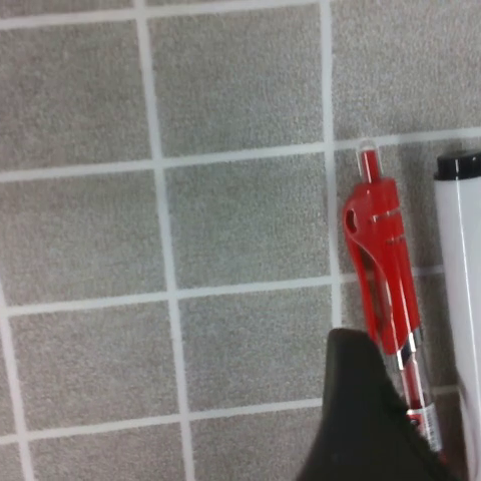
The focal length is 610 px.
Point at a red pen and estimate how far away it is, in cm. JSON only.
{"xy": [382, 265], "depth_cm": 16.6}
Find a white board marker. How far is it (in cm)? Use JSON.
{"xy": [477, 291], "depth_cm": 16.6}
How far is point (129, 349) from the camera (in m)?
0.18
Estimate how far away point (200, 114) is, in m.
0.17
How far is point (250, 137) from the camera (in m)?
0.17
